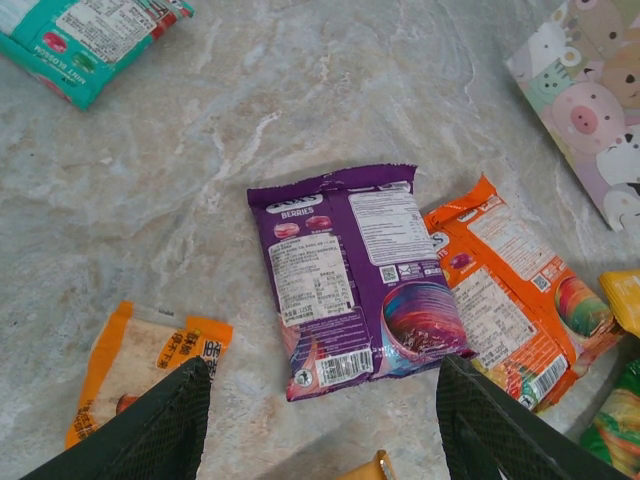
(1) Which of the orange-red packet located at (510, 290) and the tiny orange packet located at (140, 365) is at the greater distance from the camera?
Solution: The orange-red packet
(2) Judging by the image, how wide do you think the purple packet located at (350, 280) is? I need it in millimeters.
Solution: 121 millimeters
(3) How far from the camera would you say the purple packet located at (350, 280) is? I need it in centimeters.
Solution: 26.4 centimeters
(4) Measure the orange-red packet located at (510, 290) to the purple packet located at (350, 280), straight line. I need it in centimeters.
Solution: 12.5 centimeters
